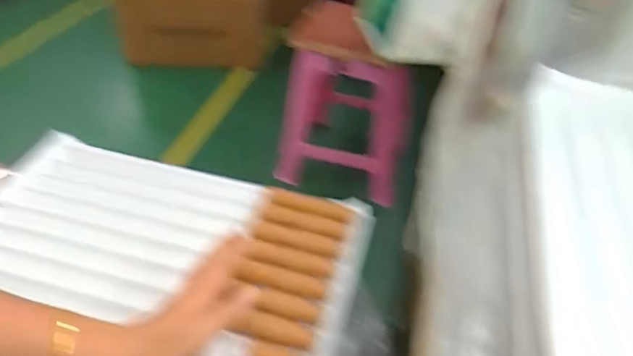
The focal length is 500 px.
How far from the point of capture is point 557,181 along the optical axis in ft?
1.955

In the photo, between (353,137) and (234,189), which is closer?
(234,189)

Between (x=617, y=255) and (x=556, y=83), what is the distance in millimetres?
244

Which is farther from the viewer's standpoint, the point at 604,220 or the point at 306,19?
the point at 306,19

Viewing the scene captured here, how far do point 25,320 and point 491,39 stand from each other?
21.79 inches

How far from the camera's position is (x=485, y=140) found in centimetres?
58.5

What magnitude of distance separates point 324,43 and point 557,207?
2.860ft

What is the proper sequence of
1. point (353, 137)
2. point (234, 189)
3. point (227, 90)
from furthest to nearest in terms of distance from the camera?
1. point (227, 90)
2. point (353, 137)
3. point (234, 189)

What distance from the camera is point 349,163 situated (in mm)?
1498

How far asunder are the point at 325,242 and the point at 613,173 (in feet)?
1.155

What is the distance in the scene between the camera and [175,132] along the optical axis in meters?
2.256

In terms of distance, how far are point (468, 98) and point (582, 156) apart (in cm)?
14.7

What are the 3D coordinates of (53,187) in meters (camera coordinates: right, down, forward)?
(-0.339, 0.013, 0.650)

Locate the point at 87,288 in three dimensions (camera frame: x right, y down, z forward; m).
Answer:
(-0.245, 0.118, 0.538)

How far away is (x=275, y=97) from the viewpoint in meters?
1.914

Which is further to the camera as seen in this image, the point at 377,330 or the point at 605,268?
the point at 377,330

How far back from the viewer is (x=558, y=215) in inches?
24.10

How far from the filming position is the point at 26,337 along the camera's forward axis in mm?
357

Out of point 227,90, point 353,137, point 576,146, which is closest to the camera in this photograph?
point 576,146

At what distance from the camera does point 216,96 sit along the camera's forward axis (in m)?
2.151

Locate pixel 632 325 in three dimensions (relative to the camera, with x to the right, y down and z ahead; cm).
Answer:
(39.3, 18.4, 62.7)

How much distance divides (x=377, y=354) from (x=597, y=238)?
0.318 metres

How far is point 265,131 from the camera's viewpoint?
193.1 centimetres
